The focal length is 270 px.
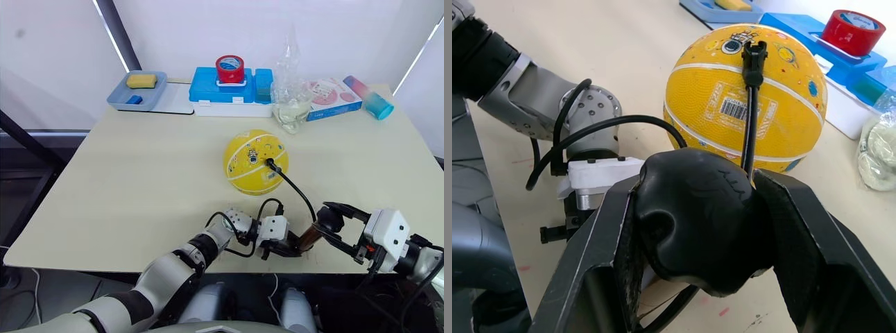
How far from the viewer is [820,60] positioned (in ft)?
1.522

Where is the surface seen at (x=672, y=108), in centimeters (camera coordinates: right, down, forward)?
(-0.2, -5.0, 24.7)

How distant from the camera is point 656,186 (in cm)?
7.7

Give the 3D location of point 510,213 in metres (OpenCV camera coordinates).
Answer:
(-0.157, 0.048, 0.258)

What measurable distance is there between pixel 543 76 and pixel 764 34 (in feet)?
0.635

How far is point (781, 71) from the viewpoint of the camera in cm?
21.6

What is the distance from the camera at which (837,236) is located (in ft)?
0.196

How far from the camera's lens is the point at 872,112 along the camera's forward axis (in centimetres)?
40.8

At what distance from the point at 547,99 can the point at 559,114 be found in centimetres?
1.7

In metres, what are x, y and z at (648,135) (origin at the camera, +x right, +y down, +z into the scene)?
(-0.032, -0.035, 0.340)

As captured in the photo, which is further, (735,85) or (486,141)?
(486,141)

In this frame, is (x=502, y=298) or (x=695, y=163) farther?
(x=502, y=298)

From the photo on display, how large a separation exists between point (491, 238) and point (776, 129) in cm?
41.3

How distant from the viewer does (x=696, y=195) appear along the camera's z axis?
0.243ft

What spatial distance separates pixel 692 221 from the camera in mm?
72

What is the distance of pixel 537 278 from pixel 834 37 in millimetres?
590

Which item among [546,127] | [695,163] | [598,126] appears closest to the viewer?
[695,163]

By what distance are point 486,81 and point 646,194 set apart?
20.6cm

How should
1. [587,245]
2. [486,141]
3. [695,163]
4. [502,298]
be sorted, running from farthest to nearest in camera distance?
1. [502,298]
2. [486,141]
3. [695,163]
4. [587,245]

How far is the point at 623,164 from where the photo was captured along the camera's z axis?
0.181 m

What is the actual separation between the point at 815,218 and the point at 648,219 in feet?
0.134

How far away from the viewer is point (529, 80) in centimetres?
22.8
